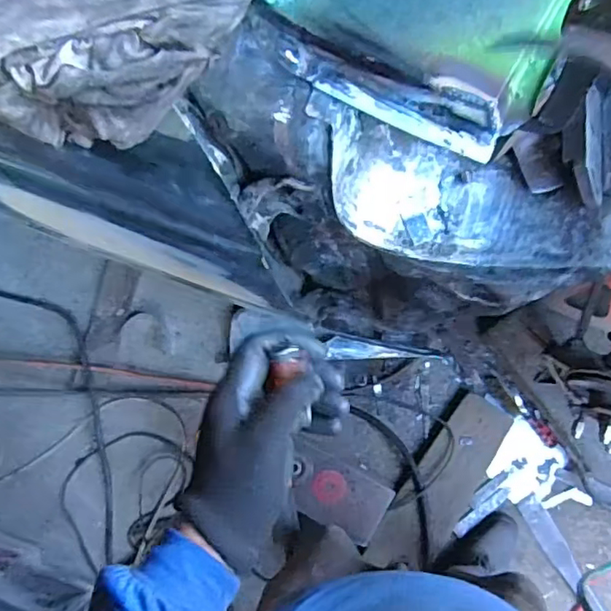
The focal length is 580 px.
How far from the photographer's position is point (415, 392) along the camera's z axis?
4.603 feet

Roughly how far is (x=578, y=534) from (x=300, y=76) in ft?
4.417

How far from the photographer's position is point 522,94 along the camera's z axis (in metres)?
0.425

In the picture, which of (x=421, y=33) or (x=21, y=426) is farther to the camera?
(x=21, y=426)

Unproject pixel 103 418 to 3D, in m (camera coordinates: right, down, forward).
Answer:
(-0.464, 0.276, 1.449)

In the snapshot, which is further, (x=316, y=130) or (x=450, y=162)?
(x=450, y=162)

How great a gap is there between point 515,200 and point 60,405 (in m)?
1.238

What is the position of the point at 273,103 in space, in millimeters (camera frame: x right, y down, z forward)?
(-19, -145, 449)

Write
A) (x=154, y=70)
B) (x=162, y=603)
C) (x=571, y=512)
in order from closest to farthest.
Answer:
1. (x=162, y=603)
2. (x=154, y=70)
3. (x=571, y=512)

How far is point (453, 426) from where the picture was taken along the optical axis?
4.393ft

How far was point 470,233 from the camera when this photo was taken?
53.2 centimetres

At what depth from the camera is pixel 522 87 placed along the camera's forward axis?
0.425m

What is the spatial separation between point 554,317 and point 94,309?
1089 millimetres

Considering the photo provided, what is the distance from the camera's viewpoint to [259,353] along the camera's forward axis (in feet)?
1.364

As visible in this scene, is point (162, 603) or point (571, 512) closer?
point (162, 603)

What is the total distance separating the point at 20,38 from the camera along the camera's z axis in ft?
1.272

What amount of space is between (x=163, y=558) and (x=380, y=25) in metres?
0.375

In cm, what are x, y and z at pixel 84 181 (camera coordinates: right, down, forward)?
(-18.1, -10.2, 54.9)

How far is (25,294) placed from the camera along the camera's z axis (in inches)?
61.09

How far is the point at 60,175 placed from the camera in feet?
1.831

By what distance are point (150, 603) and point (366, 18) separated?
0.397 meters

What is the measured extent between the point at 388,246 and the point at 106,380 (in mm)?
1094

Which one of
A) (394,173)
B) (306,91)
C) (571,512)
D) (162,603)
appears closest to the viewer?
(162,603)
